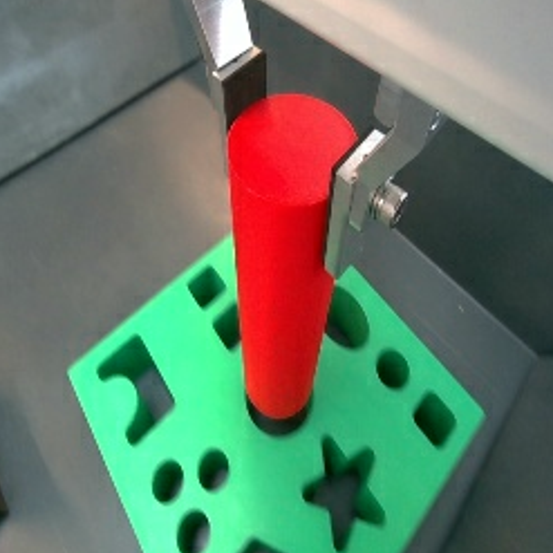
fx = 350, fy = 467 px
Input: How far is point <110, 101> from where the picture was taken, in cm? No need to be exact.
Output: I'd estimate 49cm.
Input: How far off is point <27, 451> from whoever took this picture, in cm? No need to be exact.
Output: Roughly 29cm.
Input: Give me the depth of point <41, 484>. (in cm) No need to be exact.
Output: Somewhere near 28cm.
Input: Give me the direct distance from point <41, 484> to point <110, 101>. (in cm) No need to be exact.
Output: 38cm or so.
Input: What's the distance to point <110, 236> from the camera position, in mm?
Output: The camera is 394mm from point <110, 236>.
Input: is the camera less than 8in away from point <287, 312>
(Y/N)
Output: Y
